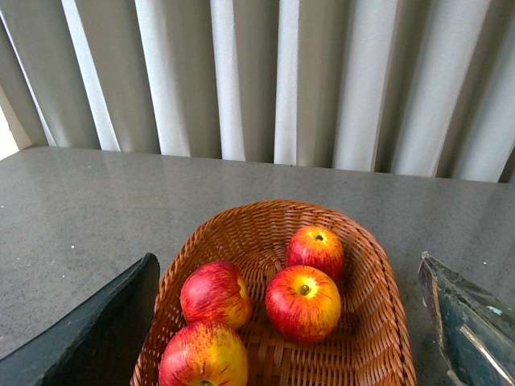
Prompt: What left/right and up/down correction puts the apple basket at column 378, row 321 dead ahead of the jaws? Use a full sentence.
Response: Pointing the fingers straight at the apple basket at column 378, row 321 calls for a shift of 4.3in right and 7.4in down.

Prompt: Tell me the distance from the viewpoint to the apple basket at column 378, row 321. Use a full sentence.
Response: In this image, the depth of the apple basket at column 378, row 321 is roughly 12.1in.

